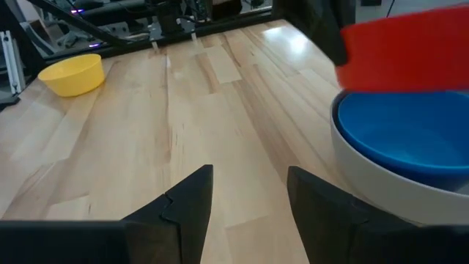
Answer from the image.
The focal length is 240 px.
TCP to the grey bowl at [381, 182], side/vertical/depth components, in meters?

right 0.096; down 0.037; forward 0.050

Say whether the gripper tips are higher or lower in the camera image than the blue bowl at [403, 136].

lower

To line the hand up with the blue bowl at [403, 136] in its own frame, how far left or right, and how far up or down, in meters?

right 0.159; down 0.029

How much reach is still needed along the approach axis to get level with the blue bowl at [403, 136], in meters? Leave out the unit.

0.123

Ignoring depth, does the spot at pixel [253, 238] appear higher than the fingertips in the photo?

no

